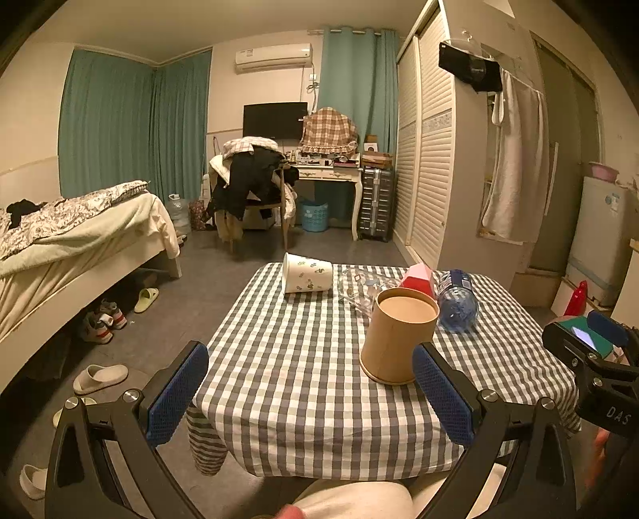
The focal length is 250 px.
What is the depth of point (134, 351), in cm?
85.6
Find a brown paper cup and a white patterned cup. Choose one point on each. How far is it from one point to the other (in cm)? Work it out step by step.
Brown paper cup: at (401, 337), depth ≈ 22.2 cm
White patterned cup: at (306, 272), depth ≈ 39.8 cm
Difference in the image plane ≈ 11.4 cm
Depth difference = 39.8 - 22.2 = 17.6 cm
Distance = √(difference in the image plane² + depth difference²) = √(11.4² + 17.6²) = 21.0 cm
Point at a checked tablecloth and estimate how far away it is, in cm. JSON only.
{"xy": [304, 359], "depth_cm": 28.2}
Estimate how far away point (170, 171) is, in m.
2.73
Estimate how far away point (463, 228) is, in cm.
107.6
